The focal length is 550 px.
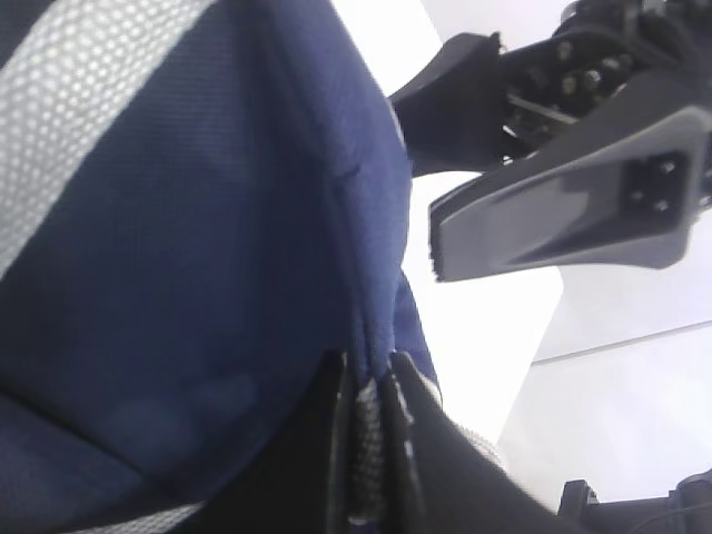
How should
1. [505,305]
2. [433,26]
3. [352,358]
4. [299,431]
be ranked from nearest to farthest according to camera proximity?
[299,431] < [352,358] < [505,305] < [433,26]

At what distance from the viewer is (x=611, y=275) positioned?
873 millimetres

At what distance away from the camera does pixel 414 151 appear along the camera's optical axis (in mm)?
221

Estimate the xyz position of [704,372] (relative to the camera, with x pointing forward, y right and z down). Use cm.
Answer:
(86.8, 54.8, 19.3)

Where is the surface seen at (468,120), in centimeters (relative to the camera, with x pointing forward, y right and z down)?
(21.6, 4.4, -5.1)

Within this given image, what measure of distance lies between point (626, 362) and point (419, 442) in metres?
0.97

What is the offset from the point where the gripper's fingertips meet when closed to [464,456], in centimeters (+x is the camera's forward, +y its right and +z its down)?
(-4.3, 1.3, -0.3)

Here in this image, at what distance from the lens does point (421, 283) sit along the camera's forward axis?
532mm

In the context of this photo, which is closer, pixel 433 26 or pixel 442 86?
pixel 442 86

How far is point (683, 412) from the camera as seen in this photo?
2.971ft

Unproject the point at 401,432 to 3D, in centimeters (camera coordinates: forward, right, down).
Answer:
(8.5, 0.7, 2.8)

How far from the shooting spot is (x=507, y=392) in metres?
0.59

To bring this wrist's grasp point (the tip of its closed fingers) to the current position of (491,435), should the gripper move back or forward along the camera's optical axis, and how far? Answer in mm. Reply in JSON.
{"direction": "forward", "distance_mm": 416}

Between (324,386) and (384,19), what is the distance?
0.68m

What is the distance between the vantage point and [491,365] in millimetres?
583

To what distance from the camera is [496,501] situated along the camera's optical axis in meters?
0.07

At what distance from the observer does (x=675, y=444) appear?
0.93m

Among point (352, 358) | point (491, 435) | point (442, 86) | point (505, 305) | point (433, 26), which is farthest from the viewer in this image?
point (433, 26)

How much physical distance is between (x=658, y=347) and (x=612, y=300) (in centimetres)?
10.5

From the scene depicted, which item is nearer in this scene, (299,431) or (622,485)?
(299,431)

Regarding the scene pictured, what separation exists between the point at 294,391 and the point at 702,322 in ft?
2.98

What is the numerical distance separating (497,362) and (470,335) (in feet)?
0.18

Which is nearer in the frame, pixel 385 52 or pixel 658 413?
pixel 385 52

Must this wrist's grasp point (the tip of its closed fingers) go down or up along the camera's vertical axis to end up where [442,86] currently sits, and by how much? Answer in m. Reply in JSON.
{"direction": "up", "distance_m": 0.095}

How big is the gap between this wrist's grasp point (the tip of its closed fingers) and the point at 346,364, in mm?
17

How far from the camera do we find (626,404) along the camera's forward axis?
95.0cm

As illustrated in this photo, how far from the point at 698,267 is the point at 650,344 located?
15.9cm
